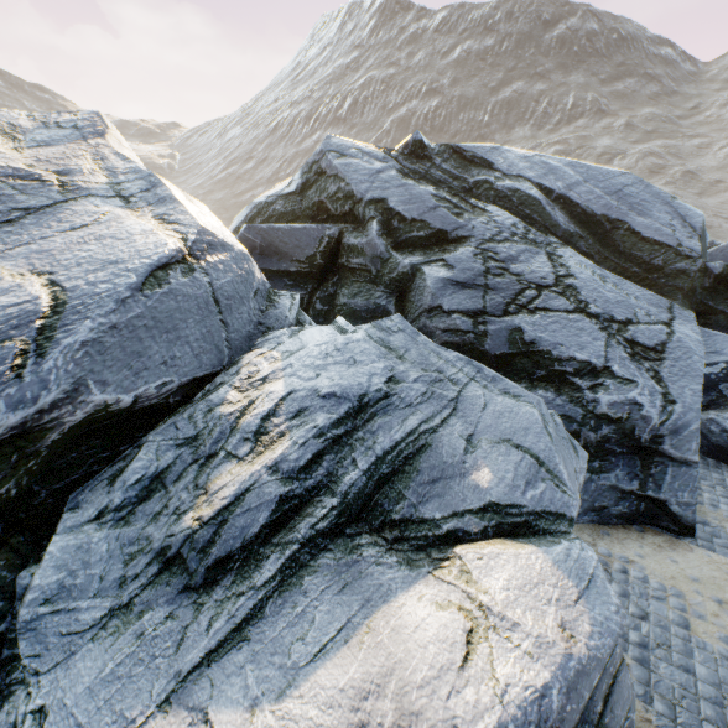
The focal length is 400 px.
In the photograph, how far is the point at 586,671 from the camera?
318 cm

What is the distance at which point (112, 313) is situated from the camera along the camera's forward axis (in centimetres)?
489

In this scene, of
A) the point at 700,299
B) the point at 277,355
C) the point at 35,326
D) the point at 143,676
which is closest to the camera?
the point at 143,676

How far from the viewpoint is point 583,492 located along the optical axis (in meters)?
7.62

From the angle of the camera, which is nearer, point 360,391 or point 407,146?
point 360,391

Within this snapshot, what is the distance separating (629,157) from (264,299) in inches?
2348

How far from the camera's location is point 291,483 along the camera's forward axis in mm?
4462

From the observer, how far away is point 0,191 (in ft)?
21.4

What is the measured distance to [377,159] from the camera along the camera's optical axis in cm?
1146

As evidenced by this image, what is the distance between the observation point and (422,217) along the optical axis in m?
10.1

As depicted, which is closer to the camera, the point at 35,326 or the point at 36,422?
the point at 36,422

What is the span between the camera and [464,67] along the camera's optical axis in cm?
7339

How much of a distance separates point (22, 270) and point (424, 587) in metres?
6.52

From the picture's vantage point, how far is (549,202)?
11.2 m

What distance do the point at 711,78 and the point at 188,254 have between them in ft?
333

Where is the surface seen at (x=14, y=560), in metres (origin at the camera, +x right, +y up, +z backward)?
(-4.03, -2.26, -4.54)

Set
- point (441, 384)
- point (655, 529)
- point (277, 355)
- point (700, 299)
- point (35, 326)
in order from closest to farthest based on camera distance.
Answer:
point (35, 326)
point (441, 384)
point (277, 355)
point (655, 529)
point (700, 299)

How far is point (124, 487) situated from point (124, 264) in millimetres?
3127

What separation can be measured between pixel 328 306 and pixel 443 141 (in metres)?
69.7

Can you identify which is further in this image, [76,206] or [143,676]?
[76,206]

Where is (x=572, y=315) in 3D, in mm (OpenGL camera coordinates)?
(4415, 1044, -8465)

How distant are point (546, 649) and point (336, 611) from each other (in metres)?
1.78

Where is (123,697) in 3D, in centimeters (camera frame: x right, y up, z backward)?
(-201, -277, -332)
